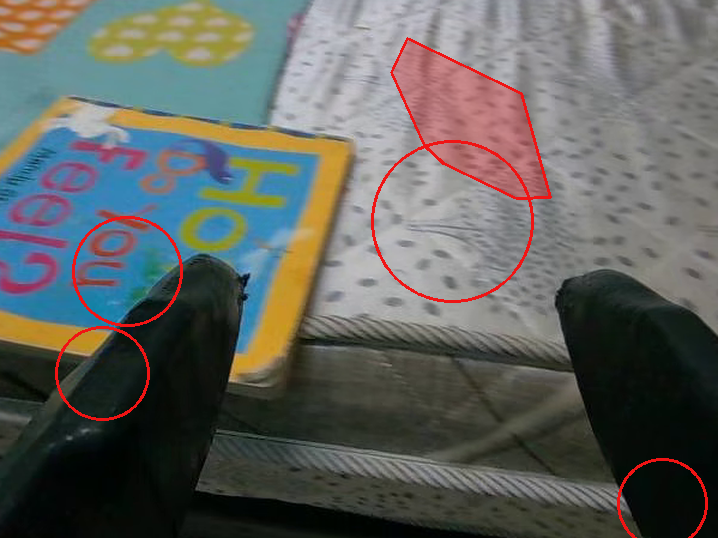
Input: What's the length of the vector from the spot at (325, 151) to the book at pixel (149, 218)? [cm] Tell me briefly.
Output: Around 10.4 centimetres, point to point.
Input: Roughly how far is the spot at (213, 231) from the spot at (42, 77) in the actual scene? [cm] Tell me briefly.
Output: The distance is about 21.7 centimetres.
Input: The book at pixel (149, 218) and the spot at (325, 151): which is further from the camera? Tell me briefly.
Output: The spot at (325, 151) is deeper.
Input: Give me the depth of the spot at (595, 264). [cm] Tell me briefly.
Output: Close to 24.3 centimetres.
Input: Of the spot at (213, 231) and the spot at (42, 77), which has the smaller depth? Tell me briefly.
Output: That would be the spot at (213, 231).
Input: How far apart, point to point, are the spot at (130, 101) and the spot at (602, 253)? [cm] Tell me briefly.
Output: That's roughly 30.5 centimetres.
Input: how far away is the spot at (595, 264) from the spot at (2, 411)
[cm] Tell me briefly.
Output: Around 30.6 centimetres.
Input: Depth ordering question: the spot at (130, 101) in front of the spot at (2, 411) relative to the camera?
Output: no
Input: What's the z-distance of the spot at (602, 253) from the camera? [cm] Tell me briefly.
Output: About 24.8 centimetres from the camera.
